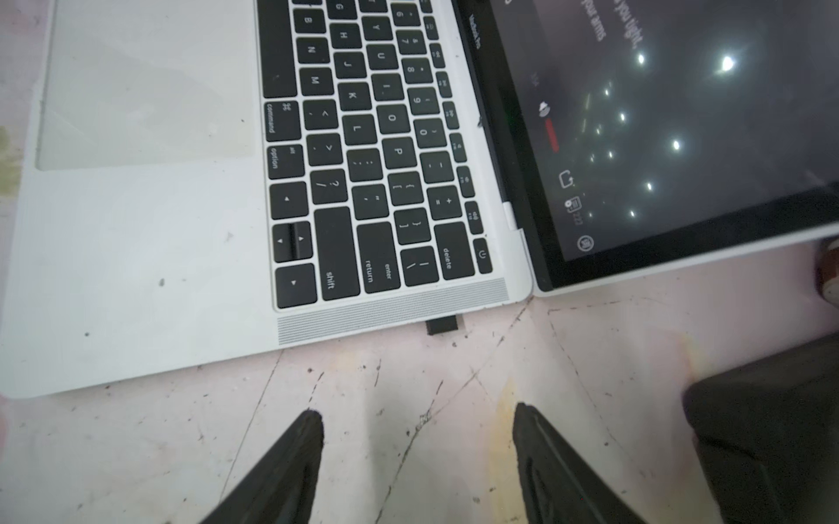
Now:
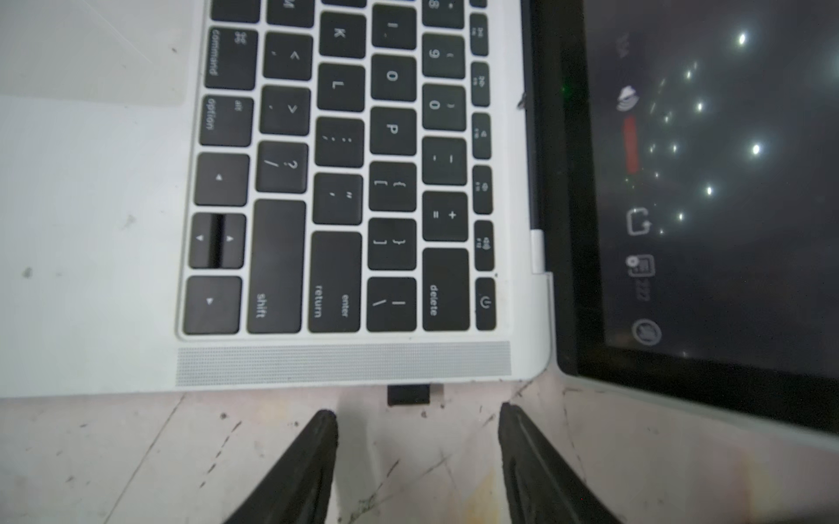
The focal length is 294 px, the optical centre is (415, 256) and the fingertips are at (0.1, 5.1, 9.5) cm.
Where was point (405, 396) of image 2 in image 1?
[440, 327]
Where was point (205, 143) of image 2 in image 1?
[273, 178]
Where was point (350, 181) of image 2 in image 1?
[376, 189]
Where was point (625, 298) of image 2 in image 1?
[569, 227]
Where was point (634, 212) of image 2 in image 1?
[562, 174]
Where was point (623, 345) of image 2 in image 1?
[574, 257]
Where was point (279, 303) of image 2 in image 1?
[342, 277]
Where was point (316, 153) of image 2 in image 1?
[350, 174]
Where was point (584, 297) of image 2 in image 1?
[544, 236]
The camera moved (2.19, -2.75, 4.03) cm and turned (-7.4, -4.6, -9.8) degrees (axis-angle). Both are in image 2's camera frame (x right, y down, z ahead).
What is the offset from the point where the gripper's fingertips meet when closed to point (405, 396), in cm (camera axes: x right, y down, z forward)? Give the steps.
In image 1: (440, 327)
Lens distortion: small
With the camera's turn undone = (440, 327) rotated by (7.4, 4.6, 9.8) degrees = (454, 294)
Disparity in y = 294 - 396 = -102 px
Pixels from centre = 294 - 256 = 38 px
Depth = (focal length * move down - pixels from centre * move ahead) / disparity = (294 * (-2.75) - 38 * 4.03) / (-102) = (-808.5 - 153.14) / (-102) = -961.64 / (-102) = 9.4 cm
Right of the camera ~ -0.3 cm
Down from the camera ~ 4.2 cm
From the fingertips = (right, down, depth) - fingertips = (-0.3, 4.2, 9.4) - (0.1, 5.1, 9.5) = (-0.4, -0.9, -0.1) cm
Between the fingers? yes
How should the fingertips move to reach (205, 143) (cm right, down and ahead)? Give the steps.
In image 1: (273, 178)
Lens distortion: small
With the camera's turn undone = (273, 178) rotated by (7.4, 4.6, 9.8) degrees = (314, 117)
Disparity in x = 314 - 205 = 109 px
Pixels from centre = 314 - 415 = -101 px
Depth = (focal length * move right - pixels from centre * move ahead) / disparity = (294 * 2.19 - (-101) * 4.03) / 109 = (643.86 - (-407.03)) / 109 = 1050.89 / 109 = 9.6 cm
Right of the camera ~ -6.9 cm
Down from the camera ~ -3.4 cm
From the fingertips = (right, down, depth) - fingertips = (-6.9, -3.4, 9.6) - (0.1, 5.1, 9.5) = (-7.0, -8.5, 0.1) cm
Between the fingers? no
